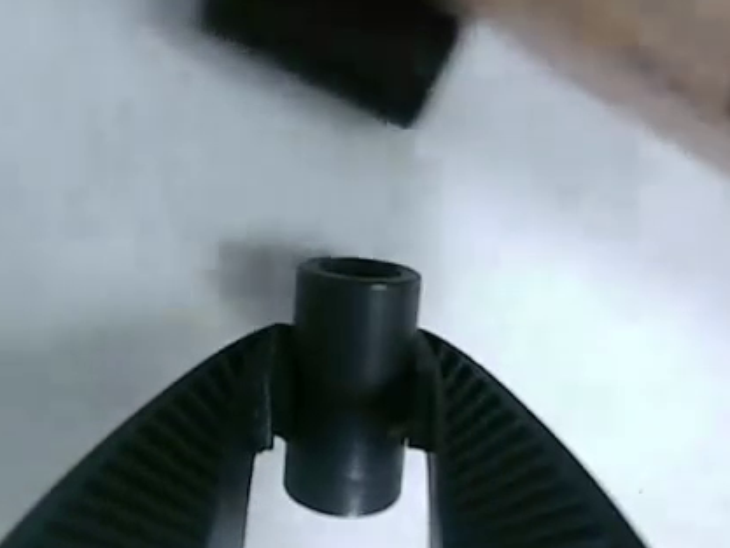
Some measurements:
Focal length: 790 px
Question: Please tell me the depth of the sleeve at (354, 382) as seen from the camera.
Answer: 11.6 cm

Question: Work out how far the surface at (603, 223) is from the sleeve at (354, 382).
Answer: 4.9 cm

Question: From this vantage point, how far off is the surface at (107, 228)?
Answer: 13.1 cm

